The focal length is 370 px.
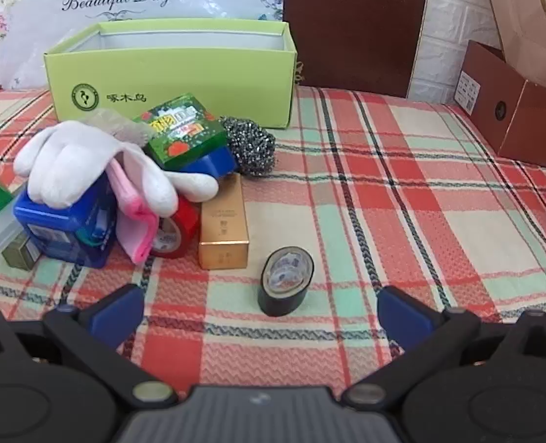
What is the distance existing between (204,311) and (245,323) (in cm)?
2.5

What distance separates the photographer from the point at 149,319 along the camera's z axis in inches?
8.05

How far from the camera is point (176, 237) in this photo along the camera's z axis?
0.764 ft

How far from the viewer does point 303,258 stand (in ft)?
0.769

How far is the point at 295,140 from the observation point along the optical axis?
1.256ft

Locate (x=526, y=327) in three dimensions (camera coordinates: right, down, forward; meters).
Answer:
(0.065, 0.028, 0.074)

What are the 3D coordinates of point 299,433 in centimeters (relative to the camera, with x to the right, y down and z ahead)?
(0.4, 3.3, 4.9)

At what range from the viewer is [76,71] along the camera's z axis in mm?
331

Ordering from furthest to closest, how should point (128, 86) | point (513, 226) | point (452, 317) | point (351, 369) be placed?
1. point (128, 86)
2. point (513, 226)
3. point (351, 369)
4. point (452, 317)

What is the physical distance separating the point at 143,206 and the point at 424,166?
30.2 cm

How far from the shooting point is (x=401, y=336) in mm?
110

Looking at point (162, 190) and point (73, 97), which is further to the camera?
point (73, 97)

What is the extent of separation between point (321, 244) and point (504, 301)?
15.4 cm

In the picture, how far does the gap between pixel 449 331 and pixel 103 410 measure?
0.076m

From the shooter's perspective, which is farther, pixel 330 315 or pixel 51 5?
pixel 51 5

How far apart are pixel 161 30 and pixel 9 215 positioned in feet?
1.165

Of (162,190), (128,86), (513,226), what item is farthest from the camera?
(128,86)

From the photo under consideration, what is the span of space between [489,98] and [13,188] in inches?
22.67

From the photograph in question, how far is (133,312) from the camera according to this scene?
0.114m

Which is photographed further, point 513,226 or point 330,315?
point 513,226

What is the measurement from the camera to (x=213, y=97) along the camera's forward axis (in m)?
0.364

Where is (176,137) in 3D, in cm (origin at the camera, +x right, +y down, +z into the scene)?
(-7.9, -6.8, 28.7)

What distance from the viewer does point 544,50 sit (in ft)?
0.953
